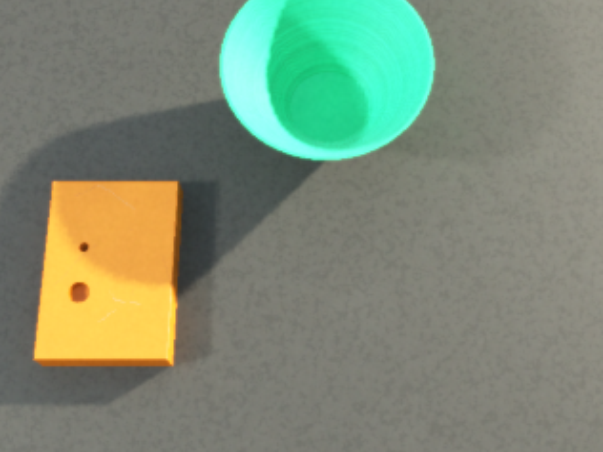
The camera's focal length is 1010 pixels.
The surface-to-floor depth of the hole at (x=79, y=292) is 0.6 centimeters.
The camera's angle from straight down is 20°.
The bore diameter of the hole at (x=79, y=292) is 1.0 centimeters.
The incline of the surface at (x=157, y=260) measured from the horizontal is 0°.
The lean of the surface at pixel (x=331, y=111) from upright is 90°.
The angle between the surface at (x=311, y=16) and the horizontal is 58°.
